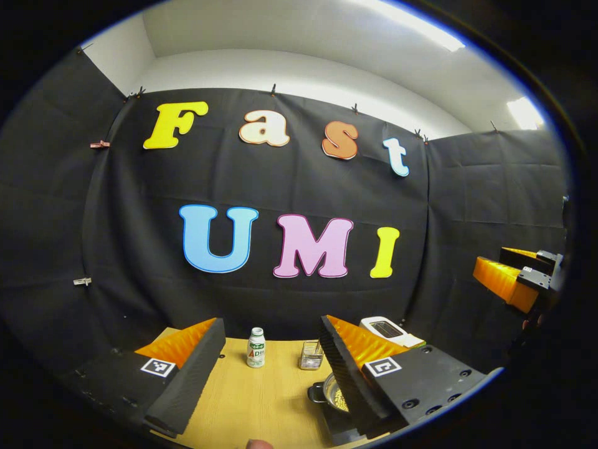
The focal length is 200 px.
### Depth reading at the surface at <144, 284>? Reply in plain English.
About 24.9 inches from the camera.

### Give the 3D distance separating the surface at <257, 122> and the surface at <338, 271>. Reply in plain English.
About 34.8 inches.

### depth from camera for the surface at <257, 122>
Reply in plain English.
Around 32.5 inches.

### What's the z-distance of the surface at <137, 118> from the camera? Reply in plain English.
The surface at <137, 118> sits about 25.7 inches away.

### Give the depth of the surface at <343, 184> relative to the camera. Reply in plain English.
It's about 35.8 inches away.

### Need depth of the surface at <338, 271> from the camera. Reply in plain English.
35.1 inches or so.

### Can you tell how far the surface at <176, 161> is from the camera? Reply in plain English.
The surface at <176, 161> sits about 28.6 inches away.

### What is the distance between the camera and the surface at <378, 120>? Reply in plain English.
Estimated at 38.7 inches.

